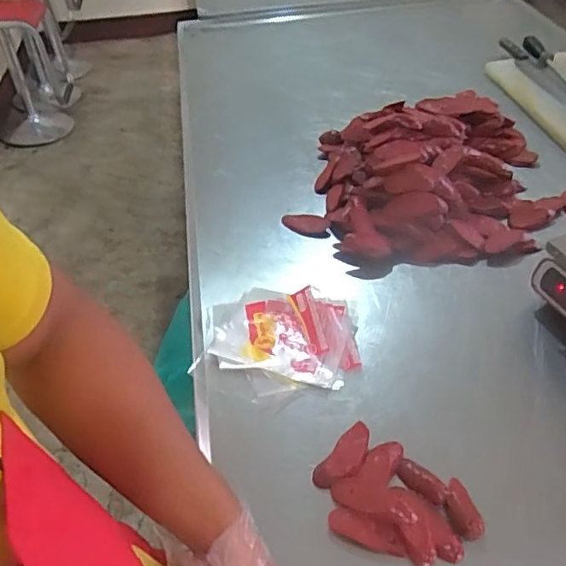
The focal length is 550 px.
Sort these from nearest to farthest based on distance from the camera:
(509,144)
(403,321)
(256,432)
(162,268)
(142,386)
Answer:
1. (142,386)
2. (256,432)
3. (403,321)
4. (509,144)
5. (162,268)

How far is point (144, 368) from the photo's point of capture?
1.562 feet

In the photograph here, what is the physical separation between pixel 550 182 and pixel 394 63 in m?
0.590

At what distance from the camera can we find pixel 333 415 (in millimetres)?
720

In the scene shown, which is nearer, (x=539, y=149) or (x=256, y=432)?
(x=256, y=432)

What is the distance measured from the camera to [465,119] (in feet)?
3.672

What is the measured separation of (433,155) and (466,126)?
6.25 inches

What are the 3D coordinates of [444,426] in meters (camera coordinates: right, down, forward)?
(0.217, 0.193, 0.718)

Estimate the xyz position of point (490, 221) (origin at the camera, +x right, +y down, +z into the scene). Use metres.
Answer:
(0.367, -0.106, 0.968)

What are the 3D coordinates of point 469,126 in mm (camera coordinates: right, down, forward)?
(378, -313, 1121)

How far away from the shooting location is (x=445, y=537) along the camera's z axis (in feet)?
1.887

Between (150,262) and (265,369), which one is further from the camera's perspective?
(150,262)

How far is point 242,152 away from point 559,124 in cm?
70.0

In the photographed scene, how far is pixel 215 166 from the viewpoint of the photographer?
1.265 m

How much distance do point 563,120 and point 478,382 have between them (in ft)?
2.407

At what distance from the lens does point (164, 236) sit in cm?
233.0

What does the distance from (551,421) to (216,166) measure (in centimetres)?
86.5

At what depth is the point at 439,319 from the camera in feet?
2.759

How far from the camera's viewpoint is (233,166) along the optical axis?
1241 mm

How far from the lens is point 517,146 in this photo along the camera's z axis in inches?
45.47

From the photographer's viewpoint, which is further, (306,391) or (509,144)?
(509,144)

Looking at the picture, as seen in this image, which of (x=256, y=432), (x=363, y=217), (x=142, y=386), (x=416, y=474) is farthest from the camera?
(x=363, y=217)

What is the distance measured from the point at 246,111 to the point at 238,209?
439mm
